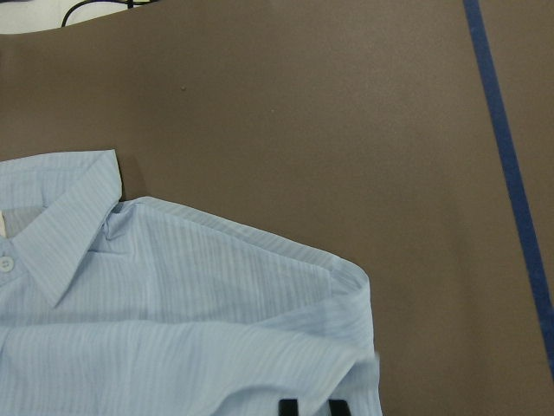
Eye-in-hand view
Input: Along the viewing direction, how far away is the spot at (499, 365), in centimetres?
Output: About 24.5cm
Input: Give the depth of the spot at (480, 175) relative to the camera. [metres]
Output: About 0.263m
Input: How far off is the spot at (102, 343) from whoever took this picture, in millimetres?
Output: About 265mm
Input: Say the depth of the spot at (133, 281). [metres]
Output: About 0.289m
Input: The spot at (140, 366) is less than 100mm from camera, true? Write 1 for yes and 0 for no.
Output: 0
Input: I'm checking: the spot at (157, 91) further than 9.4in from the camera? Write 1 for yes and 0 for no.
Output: 1
